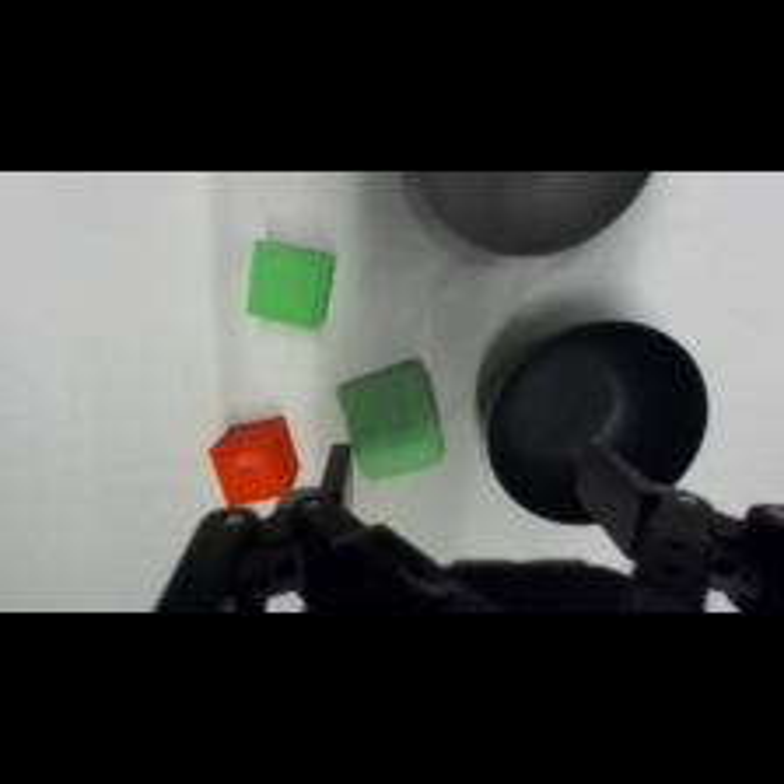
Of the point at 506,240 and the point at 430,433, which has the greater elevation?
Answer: The point at 430,433
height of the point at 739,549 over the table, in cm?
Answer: 29.0 centimetres
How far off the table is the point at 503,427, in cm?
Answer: 1.9 centimetres
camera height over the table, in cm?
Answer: 37.8 centimetres
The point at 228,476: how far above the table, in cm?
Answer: 5.3 centimetres
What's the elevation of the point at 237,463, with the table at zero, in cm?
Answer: 5.3 centimetres
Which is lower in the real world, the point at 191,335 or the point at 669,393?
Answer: The point at 191,335
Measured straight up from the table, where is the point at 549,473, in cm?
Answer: 2.2 centimetres
